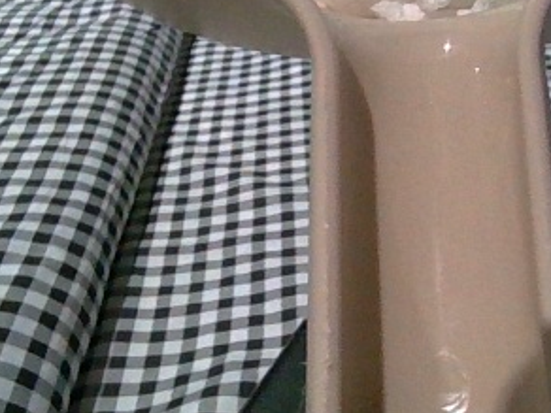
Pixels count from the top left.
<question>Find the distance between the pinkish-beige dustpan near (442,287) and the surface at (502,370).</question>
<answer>12 millimeters</answer>
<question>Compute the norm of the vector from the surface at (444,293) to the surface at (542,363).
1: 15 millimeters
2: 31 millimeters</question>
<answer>1</answer>
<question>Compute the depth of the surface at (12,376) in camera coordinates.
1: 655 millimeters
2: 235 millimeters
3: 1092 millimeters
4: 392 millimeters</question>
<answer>4</answer>
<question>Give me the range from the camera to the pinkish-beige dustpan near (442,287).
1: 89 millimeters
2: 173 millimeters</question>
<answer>1</answer>
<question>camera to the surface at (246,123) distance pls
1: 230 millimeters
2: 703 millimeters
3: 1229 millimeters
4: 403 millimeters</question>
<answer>2</answer>
